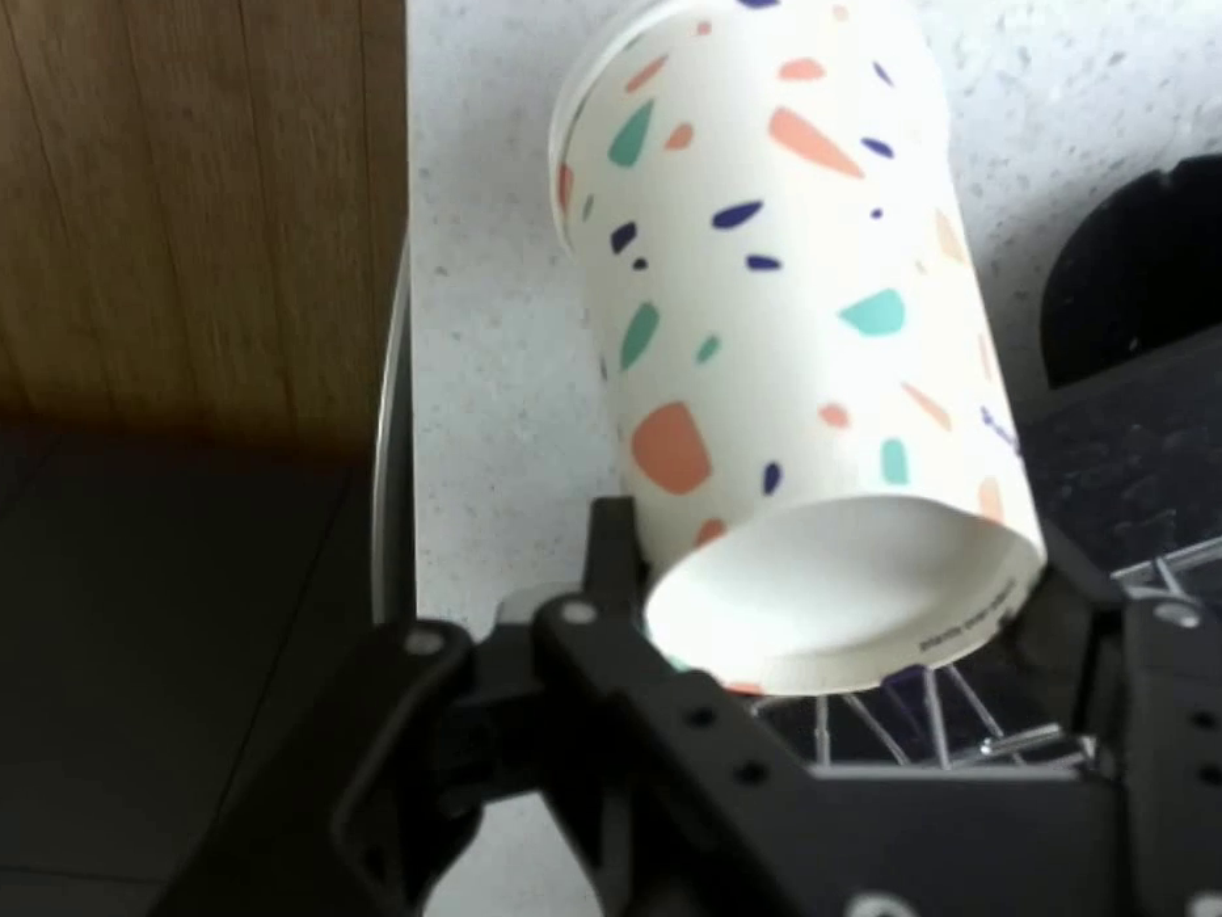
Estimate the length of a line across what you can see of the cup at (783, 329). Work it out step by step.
Real size ~ 6.4 cm
Opposite edges: (601, 370), (977, 287)
Apparent size = sqrt((977 - 601)**2 + (370 - 287)**2) = 385 px
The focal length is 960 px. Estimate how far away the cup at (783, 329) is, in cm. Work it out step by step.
Distance = focal length * real size / apparent size = 960 * 6.4 / 385 = 16.0 cm
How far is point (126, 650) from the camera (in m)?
1.156
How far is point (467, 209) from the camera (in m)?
0.257
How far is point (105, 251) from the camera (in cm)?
134.0
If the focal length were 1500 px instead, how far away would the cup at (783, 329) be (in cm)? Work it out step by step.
Distance = focal length * real size / apparent size = 1500 * 6.4 / 385 = 24.9 cm
